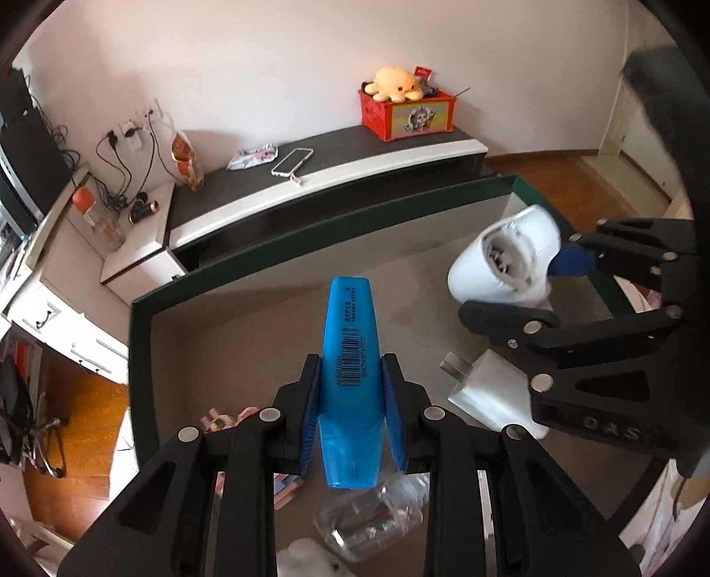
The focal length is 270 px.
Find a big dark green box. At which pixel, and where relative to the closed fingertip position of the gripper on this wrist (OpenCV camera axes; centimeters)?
(284,241), offset (-3.4, -6.2, 1.3)

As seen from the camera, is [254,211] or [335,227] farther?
[254,211]

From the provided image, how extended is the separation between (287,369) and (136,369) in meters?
0.090

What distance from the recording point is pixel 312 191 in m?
0.755

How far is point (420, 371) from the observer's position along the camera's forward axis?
0.150 metres

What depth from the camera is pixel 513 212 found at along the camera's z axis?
18.2cm

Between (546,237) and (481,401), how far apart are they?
0.087 meters

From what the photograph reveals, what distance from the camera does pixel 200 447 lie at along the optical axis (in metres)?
0.061

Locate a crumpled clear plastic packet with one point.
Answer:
[368,511]

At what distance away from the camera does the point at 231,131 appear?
32.10 inches

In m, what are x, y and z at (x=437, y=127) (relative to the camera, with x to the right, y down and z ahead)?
(0.350, -0.644, 0.889)

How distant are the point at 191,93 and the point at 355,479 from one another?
3.511 ft

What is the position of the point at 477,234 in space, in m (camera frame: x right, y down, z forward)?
(0.103, -0.046, 0.199)

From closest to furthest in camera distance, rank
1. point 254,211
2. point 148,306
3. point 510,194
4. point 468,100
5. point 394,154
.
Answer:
point 148,306, point 510,194, point 254,211, point 394,154, point 468,100

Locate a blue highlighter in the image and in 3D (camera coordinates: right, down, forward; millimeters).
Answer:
(351,355), at (1, 27, 112)

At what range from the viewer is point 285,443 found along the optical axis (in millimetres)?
69

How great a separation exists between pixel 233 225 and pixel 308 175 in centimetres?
27.5

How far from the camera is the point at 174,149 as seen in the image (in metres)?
0.679

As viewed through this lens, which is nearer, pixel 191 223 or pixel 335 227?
pixel 335 227

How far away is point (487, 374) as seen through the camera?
10.7 cm

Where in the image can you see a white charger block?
(490, 395)
